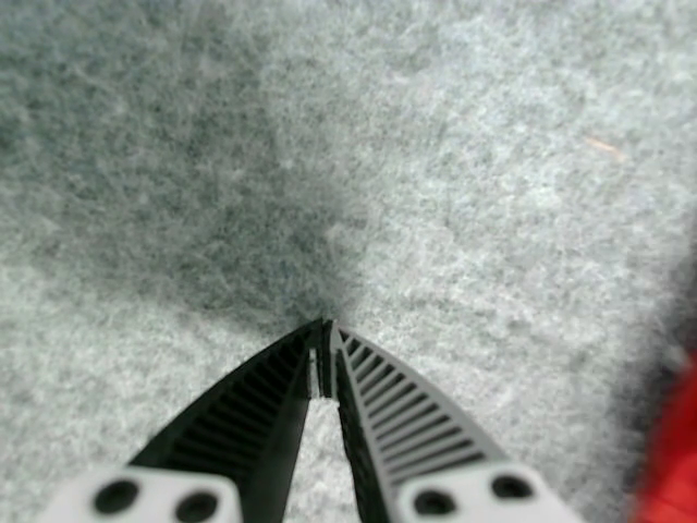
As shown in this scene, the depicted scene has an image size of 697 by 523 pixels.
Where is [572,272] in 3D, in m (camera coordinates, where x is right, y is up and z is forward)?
(0.058, -0.004, 0.125)

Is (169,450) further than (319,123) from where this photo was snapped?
No

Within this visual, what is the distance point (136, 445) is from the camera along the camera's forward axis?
5.05 inches

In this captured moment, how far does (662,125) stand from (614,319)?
49 mm

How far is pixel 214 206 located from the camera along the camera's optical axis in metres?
0.113

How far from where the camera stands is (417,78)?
4.31 inches

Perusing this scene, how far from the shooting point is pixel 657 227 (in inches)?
4.85

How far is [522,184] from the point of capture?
4.65 inches

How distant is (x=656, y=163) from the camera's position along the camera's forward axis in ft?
0.390

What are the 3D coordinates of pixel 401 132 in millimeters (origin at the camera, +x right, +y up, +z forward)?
(14, 28, 112)

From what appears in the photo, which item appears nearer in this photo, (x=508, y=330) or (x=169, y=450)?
(x=169, y=450)

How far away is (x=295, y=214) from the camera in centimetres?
11.6

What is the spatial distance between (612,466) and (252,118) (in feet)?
0.450

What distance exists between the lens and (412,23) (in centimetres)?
10.6

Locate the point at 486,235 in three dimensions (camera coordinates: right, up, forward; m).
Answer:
(0.035, 0.005, 0.121)

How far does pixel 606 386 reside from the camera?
13.5 cm

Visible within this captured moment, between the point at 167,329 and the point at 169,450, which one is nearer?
the point at 169,450

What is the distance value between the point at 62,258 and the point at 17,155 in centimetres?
2.4

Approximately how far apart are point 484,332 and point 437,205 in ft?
0.118

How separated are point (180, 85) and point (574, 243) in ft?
0.325

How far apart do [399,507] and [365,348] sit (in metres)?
0.043
